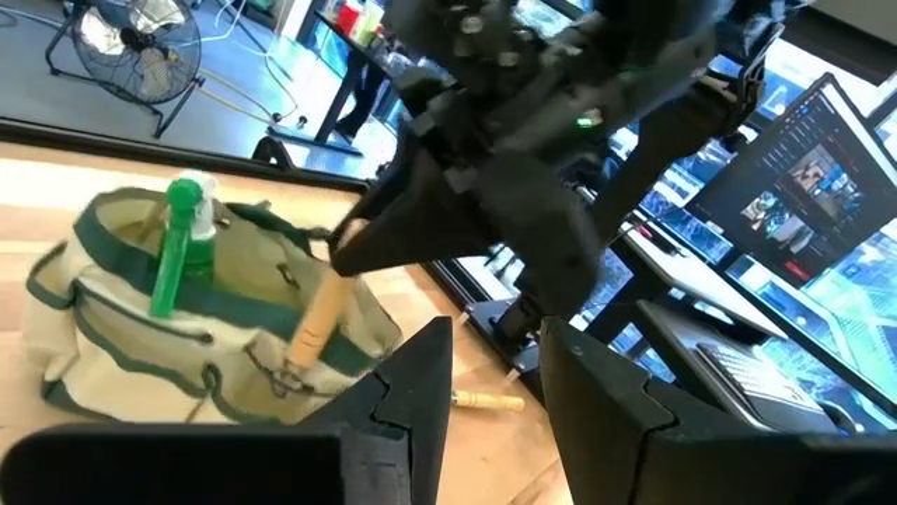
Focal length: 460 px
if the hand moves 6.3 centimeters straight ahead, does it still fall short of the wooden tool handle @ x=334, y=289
yes
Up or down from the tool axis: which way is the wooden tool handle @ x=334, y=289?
down
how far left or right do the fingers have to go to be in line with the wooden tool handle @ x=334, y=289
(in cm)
left by 7.4 centimeters
